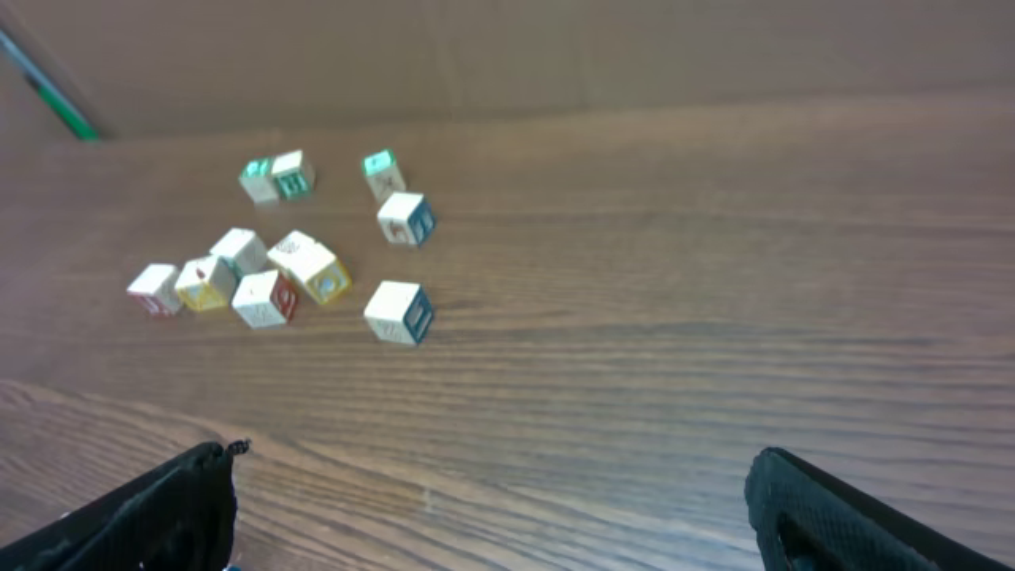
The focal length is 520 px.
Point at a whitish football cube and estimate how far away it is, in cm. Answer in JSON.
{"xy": [400, 311], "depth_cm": 33.0}
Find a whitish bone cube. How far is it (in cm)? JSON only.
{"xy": [265, 292], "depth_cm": 37.5}
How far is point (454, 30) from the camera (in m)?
0.485
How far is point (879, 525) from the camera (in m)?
0.065
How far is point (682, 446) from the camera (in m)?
0.261
